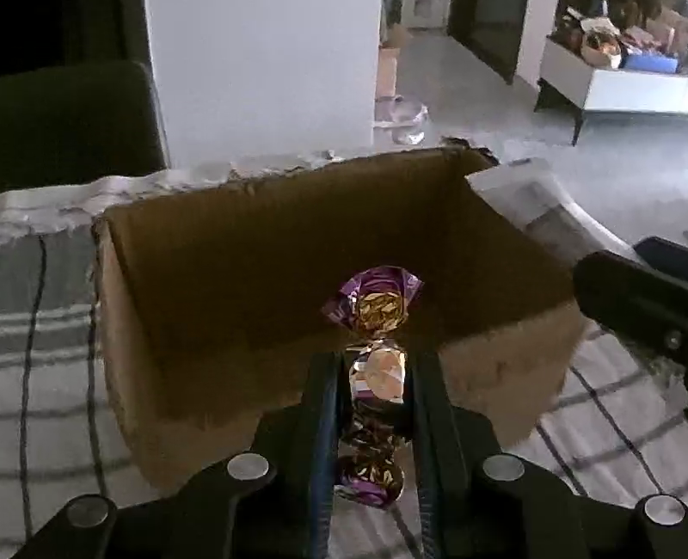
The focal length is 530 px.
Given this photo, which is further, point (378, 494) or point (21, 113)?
point (21, 113)

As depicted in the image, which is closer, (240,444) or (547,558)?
(547,558)

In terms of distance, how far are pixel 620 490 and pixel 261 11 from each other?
1.225m

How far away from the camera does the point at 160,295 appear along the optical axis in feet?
1.036

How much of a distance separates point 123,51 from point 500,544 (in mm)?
1422

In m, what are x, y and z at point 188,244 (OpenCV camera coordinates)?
(-0.091, -0.019, 0.300)

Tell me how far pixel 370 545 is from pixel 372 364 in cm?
22.2

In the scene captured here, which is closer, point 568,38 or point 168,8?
point 168,8

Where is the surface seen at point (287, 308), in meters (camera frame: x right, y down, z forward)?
(-0.039, 0.020, 0.367)

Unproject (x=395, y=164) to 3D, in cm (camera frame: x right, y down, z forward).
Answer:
(3.1, -7.0, 31.9)

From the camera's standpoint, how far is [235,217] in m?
0.300

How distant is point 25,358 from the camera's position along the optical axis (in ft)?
1.230

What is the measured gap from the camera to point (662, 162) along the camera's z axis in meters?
2.105

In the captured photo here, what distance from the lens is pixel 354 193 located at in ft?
1.053

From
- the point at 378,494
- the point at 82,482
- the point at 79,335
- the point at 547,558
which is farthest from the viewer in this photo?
the point at 79,335

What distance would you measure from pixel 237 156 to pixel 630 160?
5.681ft

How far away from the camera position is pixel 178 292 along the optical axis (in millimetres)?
321

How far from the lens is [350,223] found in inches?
13.20

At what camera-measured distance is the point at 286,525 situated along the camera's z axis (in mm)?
73

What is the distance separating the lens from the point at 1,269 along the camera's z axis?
0.446 metres

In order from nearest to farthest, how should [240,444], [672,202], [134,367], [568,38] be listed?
[240,444]
[134,367]
[672,202]
[568,38]

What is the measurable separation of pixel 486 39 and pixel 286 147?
2067 mm

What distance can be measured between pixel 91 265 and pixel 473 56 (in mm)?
2976
